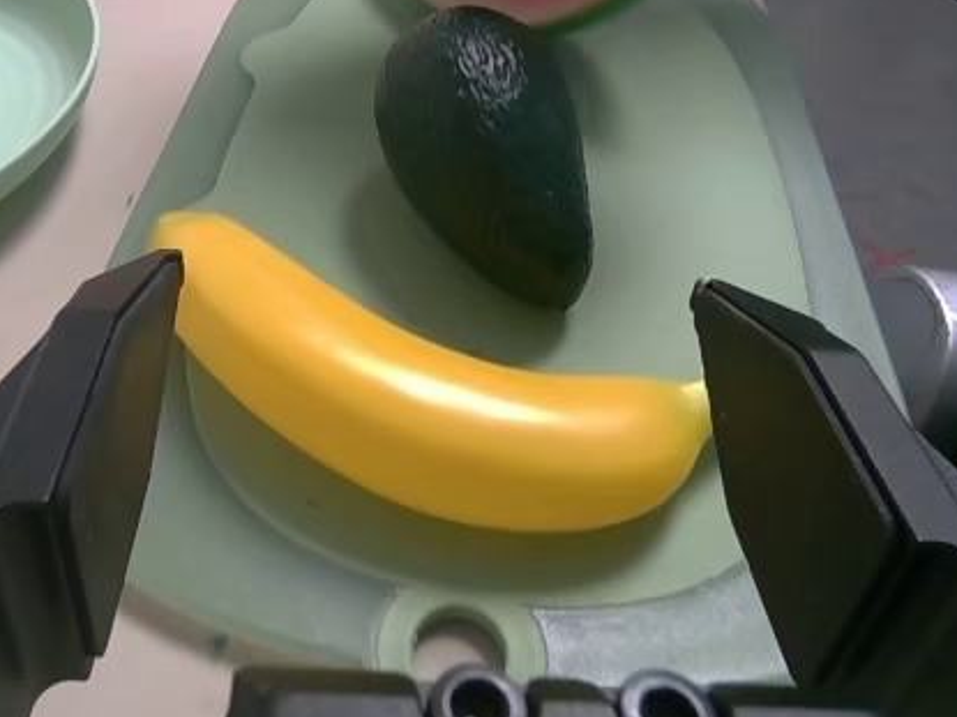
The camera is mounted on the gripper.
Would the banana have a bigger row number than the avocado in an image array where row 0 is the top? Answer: yes
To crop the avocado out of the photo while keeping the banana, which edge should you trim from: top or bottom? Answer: top
